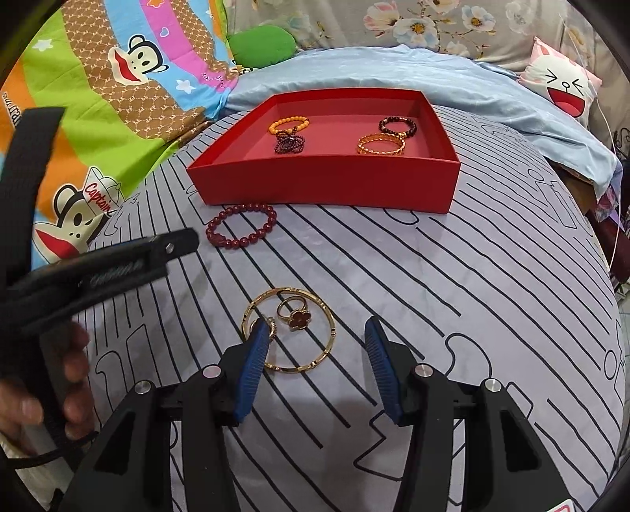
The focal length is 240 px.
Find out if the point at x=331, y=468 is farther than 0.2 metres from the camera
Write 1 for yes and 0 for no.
0

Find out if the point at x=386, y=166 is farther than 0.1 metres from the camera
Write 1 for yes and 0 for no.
1

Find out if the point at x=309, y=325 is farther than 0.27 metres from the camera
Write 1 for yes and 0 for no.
0

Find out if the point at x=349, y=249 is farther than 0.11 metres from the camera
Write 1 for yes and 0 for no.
1

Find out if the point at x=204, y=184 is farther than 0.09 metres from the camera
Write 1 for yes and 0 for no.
1

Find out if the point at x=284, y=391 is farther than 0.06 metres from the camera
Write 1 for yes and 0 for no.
1

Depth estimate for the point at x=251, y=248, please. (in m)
About 0.194 metres from the camera.

